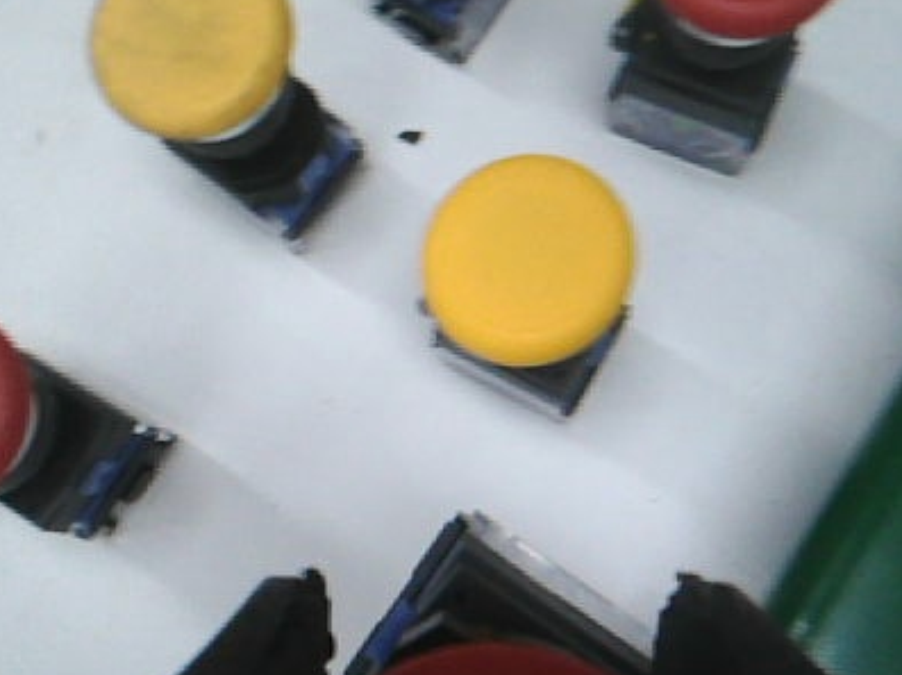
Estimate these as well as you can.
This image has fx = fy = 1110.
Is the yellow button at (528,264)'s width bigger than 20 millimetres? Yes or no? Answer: yes
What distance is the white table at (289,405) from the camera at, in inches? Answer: 10.8 inches
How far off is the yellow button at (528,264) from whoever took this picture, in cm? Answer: 21.5 centimetres
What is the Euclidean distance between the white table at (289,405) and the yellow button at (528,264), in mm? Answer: 87 millimetres
